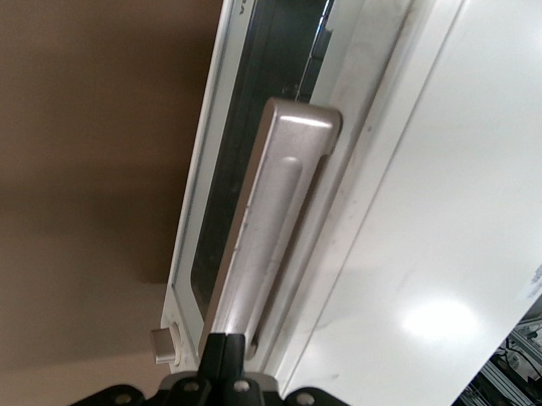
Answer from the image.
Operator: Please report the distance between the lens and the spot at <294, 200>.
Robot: 15.1cm
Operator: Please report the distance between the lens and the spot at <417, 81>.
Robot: 12.7cm
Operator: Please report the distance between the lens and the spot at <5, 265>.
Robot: 31.0cm
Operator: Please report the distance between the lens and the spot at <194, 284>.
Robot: 29.6cm
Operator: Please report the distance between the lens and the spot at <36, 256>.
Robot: 31.8cm
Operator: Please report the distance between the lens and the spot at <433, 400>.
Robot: 29.5cm
